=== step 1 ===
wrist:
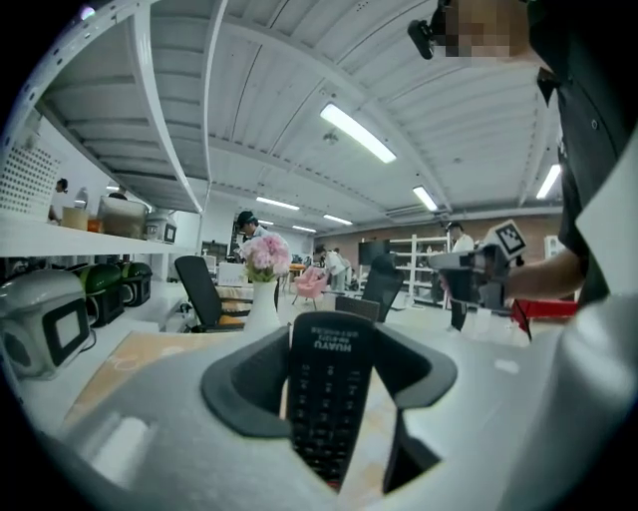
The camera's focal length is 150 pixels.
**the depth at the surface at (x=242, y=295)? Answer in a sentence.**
The estimated depth of the surface at (x=242, y=295) from the camera is 1.43 m.

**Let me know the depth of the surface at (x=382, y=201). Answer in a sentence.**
The image puts the surface at (x=382, y=201) at a depth of 4.19 m.

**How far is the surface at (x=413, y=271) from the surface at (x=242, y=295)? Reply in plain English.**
Straight-line distance, the surface at (x=413, y=271) to the surface at (x=242, y=295): 4.36 m.

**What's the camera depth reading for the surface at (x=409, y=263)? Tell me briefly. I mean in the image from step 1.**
The scene depth at the surface at (x=409, y=263) is 4.28 m.

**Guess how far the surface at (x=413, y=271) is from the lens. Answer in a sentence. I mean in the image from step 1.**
Seen from the camera, the surface at (x=413, y=271) lies at a depth of 4.13 m.

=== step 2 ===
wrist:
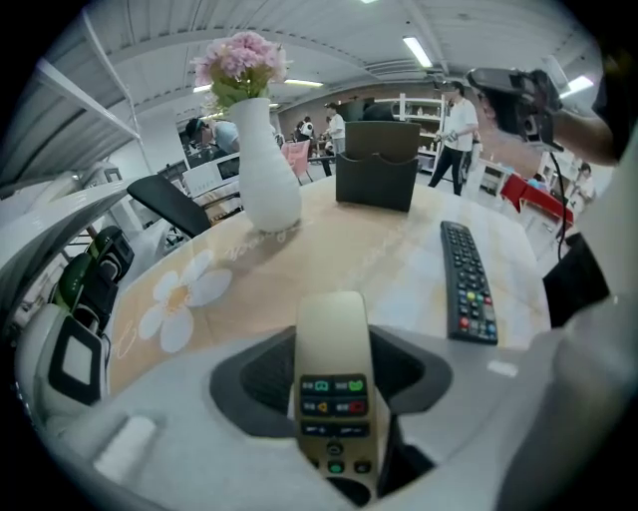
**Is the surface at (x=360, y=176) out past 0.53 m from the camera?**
No.

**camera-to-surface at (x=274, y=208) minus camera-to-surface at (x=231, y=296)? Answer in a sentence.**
With the surface at (x=231, y=296) set to zero depth, the surface at (x=274, y=208) sits at 0.05 m.

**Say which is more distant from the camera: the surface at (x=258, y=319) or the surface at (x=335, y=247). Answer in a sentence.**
Of the surface at (x=258, y=319) and the surface at (x=335, y=247), the more remote from the camera is the surface at (x=335, y=247).

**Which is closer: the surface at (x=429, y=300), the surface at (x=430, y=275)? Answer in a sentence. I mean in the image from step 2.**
Of the two, the surface at (x=429, y=300) and the surface at (x=430, y=275), the one nearest the camera is the surface at (x=429, y=300).

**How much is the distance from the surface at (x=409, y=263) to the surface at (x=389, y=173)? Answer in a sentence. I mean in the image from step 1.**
Between the surface at (x=409, y=263) and the surface at (x=389, y=173), the distance is 2.76 m.

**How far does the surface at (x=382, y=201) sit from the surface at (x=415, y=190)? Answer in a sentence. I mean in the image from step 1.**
The distance from the surface at (x=415, y=190) to the surface at (x=382, y=201) is 1.62 m.

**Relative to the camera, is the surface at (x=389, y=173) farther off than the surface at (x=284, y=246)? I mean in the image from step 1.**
Yes.

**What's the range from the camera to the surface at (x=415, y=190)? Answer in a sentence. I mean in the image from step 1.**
The camera sees the surface at (x=415, y=190) at a depth of 2.61 m.

